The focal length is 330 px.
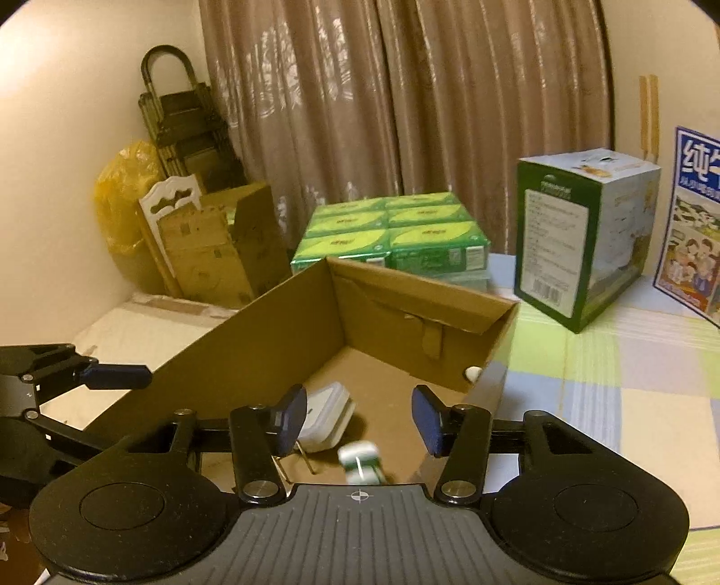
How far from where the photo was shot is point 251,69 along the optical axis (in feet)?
4.29

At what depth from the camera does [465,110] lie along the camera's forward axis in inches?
44.70

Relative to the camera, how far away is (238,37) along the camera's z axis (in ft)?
4.00

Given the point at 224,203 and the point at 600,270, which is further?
the point at 224,203

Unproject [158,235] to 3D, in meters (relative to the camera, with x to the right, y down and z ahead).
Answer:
(-0.788, -0.296, 1.130)

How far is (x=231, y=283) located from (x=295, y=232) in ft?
2.46

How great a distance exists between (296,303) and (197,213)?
873 mm

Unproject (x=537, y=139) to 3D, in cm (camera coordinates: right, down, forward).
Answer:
(67.0, -64.5, 102.0)

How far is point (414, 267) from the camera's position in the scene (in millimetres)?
432

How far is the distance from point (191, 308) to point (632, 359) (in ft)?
4.22

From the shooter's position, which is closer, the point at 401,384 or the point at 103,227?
the point at 401,384

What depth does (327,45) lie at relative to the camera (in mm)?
1112

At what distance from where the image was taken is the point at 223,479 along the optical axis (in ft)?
0.85

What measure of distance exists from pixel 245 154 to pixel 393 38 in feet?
3.37

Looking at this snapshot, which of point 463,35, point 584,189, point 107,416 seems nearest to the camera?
point 107,416

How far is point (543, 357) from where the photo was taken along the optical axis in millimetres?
359

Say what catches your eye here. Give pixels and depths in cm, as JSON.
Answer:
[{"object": "cardboard box", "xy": [279, 337], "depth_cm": 34.2}, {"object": "small jar", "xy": [360, 461], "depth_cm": 23.9}]

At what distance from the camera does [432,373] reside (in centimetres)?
35.0
